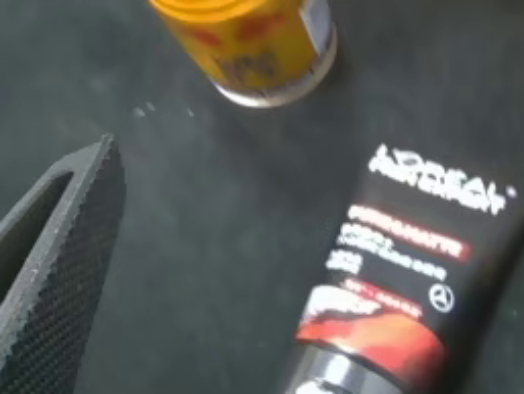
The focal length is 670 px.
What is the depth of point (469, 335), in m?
0.255
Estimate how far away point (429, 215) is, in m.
0.257
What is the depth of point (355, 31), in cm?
30.8
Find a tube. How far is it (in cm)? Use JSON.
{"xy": [437, 221], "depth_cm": 25.5}
